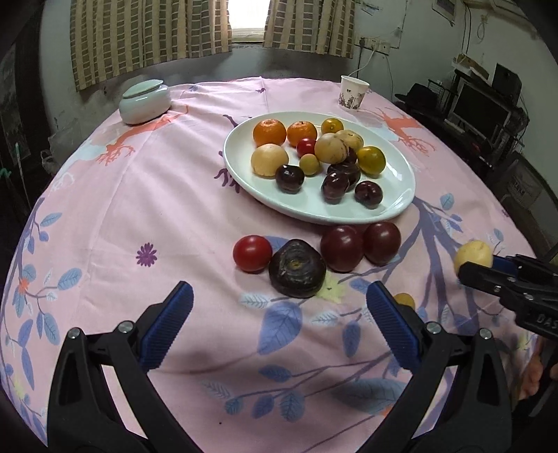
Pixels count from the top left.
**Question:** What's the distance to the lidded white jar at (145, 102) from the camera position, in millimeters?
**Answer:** about 359 millimeters

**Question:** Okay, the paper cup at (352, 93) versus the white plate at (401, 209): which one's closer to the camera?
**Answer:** the white plate

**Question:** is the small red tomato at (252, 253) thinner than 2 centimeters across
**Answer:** no

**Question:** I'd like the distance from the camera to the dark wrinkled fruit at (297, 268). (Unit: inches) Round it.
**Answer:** about 6 inches

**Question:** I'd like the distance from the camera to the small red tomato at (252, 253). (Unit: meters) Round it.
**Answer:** about 0.17 meters

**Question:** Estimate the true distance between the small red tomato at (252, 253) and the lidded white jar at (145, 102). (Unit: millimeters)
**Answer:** about 450 millimeters

